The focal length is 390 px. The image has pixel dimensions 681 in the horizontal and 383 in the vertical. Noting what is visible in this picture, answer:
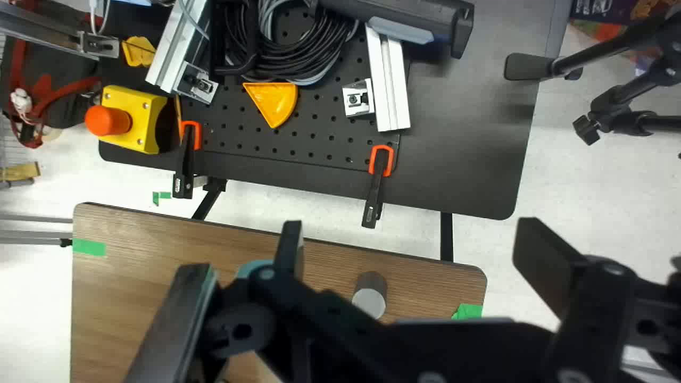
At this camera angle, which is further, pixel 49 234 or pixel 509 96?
pixel 49 234

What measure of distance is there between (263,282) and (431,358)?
0.170 ft

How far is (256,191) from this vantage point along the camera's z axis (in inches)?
51.07

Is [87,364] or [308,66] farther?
[87,364]

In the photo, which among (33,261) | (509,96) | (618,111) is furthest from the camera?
(33,261)

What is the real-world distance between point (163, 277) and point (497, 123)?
1.746 ft

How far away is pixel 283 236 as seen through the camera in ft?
0.451

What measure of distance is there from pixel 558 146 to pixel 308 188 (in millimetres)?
892

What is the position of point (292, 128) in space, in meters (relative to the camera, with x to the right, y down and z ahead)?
(-0.068, -0.089, 0.533)

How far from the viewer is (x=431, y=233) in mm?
1229

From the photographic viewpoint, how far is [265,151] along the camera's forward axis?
541 mm

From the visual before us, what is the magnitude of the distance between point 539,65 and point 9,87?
150.7cm

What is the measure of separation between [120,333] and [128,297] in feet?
0.212

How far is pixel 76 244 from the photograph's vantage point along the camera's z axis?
62.1 centimetres

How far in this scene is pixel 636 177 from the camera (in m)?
1.103

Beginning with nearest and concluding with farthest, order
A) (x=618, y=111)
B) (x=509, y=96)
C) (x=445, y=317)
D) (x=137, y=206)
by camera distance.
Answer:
(x=618, y=111) < (x=509, y=96) < (x=445, y=317) < (x=137, y=206)

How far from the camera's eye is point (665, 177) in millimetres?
1092

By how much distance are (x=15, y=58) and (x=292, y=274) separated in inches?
61.11

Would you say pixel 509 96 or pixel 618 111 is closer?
pixel 618 111

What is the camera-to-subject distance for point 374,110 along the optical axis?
1.633 feet

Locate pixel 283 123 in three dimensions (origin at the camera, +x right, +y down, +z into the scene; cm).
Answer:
(-8.1, -9.5, 53.4)

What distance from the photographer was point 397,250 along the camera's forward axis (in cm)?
124.9

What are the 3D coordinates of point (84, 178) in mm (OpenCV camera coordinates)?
(-938, -52, 1421)
